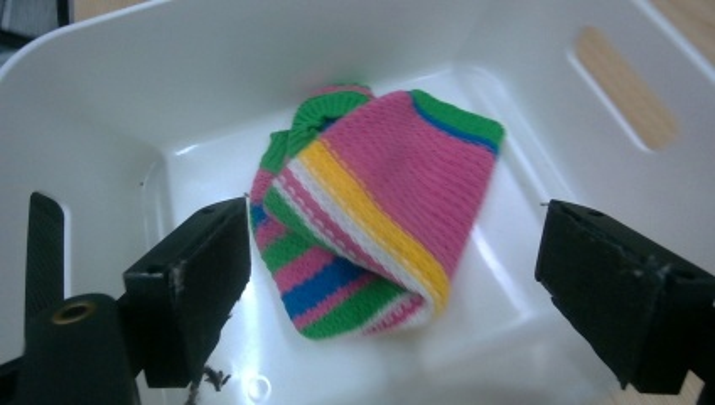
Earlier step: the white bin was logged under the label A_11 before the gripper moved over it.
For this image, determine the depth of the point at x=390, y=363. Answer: 18.7 centimetres
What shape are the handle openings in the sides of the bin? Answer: They are long slots with rounded ends.
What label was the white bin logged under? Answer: Label A_11
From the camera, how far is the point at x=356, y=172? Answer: 17.4 centimetres
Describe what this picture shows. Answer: A folded, striped knitted item that looks like a sock lies in a white plastic bin, with black gripper fingers on either side.
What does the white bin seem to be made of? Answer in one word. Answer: Plastic
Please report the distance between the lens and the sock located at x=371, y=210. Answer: 17.1 centimetres
